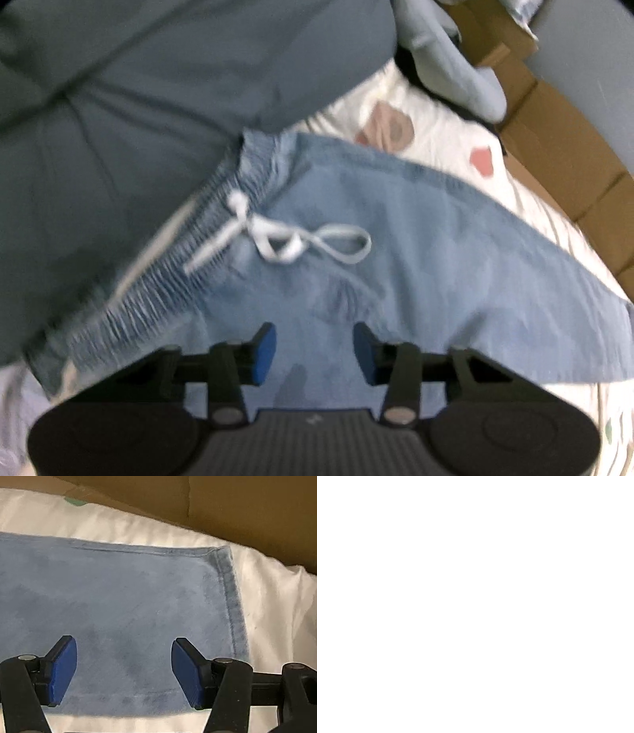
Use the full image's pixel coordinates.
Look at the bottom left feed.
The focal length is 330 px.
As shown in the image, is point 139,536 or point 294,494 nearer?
point 294,494

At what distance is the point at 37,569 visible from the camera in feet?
1.275

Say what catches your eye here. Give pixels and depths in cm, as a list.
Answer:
- bedsheet (28, 506): 47.2 cm

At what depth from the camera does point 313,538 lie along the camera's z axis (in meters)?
0.385

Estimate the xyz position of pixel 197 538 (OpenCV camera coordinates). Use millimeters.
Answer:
(54, -90, 444)

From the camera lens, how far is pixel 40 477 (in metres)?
0.567

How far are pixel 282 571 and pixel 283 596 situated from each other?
0.130 ft

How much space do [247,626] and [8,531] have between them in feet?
1.154

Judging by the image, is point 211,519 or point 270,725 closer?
point 270,725

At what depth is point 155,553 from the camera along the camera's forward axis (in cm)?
42.2

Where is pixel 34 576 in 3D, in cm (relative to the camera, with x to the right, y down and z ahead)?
(-15.0, -3.2, 38.0)

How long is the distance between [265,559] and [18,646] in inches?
12.33

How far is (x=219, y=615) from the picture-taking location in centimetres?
36.6

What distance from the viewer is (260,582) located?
388mm

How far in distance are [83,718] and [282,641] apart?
21.7 cm

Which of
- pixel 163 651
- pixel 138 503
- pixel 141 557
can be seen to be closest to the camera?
pixel 163 651

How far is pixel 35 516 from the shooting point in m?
0.458

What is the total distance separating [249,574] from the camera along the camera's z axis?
1.302ft
